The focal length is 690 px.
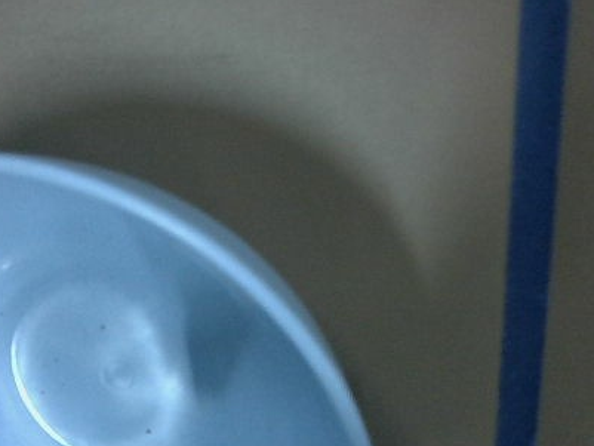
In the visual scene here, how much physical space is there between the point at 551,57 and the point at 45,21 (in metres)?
0.122

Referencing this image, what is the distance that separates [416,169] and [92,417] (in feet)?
0.367

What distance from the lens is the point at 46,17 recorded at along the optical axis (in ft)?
0.555

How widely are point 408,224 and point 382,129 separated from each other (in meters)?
0.025

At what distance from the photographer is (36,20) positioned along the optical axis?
17.0cm

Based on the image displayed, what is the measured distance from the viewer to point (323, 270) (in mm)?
180

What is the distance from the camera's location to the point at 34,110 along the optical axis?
174 mm

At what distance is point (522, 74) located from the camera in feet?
0.554

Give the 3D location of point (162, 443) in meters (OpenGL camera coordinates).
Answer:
(-0.038, -0.063, -0.190)

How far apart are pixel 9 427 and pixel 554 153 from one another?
0.163 m

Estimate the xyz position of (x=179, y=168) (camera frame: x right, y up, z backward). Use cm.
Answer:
(-3.0, 1.4, -17.6)

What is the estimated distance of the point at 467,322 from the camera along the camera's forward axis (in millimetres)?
182

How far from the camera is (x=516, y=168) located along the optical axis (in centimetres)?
17.3

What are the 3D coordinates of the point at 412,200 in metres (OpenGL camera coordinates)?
(0.029, 0.005, -0.176)

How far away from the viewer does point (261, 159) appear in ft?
0.574

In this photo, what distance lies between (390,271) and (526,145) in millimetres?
45

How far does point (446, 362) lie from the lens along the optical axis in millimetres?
184

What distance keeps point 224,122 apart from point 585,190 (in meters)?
0.091
